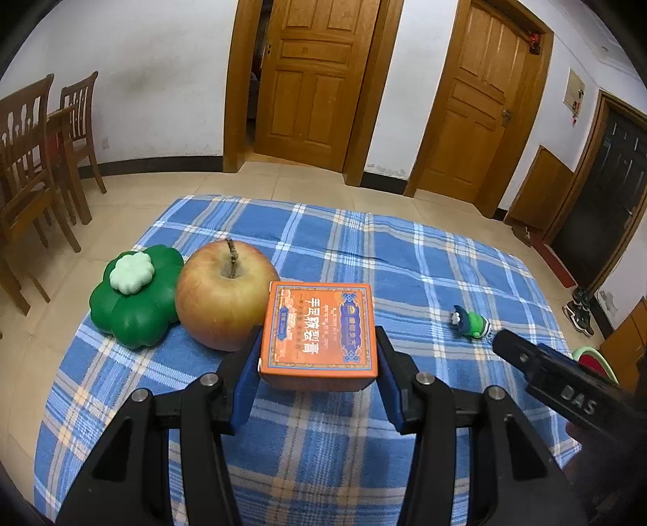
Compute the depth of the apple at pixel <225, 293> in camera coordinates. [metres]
0.126 m.
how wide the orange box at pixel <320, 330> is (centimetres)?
4.6 cm.
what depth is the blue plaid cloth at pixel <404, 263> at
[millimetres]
254 mm.
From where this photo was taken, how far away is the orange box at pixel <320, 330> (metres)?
0.100 m.
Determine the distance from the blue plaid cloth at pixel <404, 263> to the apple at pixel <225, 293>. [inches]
7.5 in.
